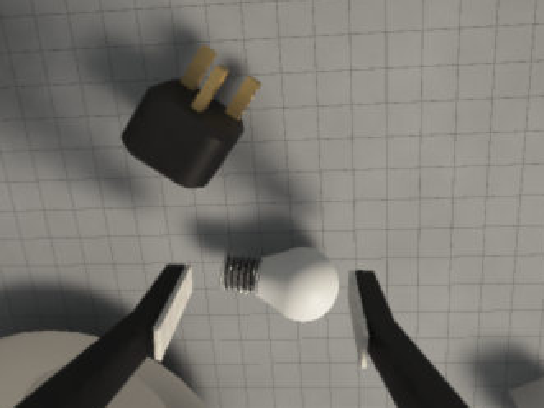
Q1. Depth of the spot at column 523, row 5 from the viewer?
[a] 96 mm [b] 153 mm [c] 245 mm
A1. b

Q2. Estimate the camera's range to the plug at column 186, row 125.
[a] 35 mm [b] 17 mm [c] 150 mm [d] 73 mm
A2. c

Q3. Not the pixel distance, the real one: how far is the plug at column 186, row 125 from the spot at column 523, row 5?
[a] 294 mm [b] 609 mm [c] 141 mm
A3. c

